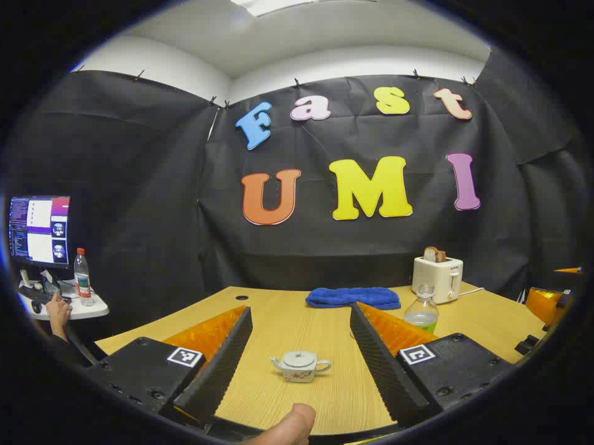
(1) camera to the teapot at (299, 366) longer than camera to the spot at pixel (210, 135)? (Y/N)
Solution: N
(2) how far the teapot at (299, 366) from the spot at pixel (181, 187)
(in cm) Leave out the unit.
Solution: 104
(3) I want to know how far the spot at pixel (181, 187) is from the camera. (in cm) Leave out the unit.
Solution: 92
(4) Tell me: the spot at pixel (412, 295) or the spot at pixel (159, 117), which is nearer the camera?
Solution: spot at pixel (412, 295)
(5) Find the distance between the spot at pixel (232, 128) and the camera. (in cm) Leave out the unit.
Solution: 108
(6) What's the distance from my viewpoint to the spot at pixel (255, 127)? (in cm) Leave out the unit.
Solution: 105
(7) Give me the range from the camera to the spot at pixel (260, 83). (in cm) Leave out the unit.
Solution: 117
